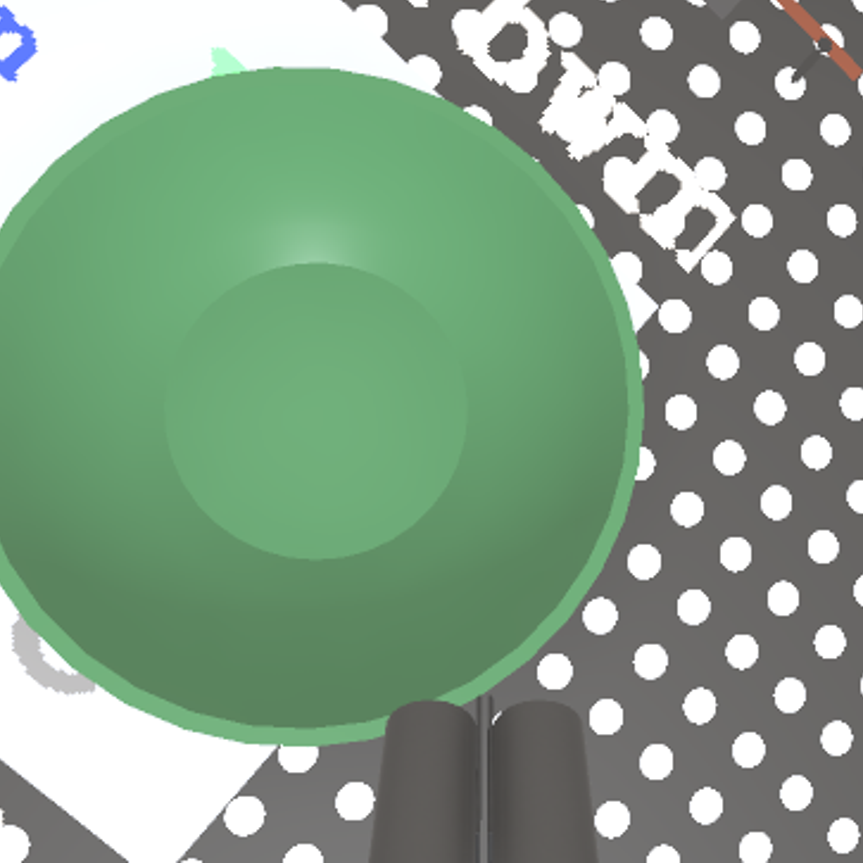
### In the wrist camera image, what side-to-side and up-down translation aligns the tool tip with the bowl at (295, 405)? Give it in centimeters.
Left 3.9 centimeters and up 1.0 centimeters.

### In the wrist camera image, what side-to-side and up-down translation aligns the tool tip with the spot at pixel (590, 184)? Give it in centimeters.
Right 2.4 centimeters and up 4.4 centimeters.

### In the wrist camera image, what side-to-side and up-down translation aligns the tool tip with the spot at pixel (833, 833)? Give it in centimeters.
Right 7.9 centimeters and down 8.7 centimeters.

### how far forward along the tool axis is the bowl at (295, 405) relative to the finger tips
Give it in centimeters.
Approx. 7.4 centimeters.

### Project the fingertip-to-spot at pixel (833, 833) vector onto the approach axis: how long is it? Give it in centimeters.
Approx. 4.5 centimeters.

### find the forward offset of the spot at pixel (590, 184) from the fingertips along the gripper's pointing direction
Give it in centimeters.
Approx. 11.5 centimeters.

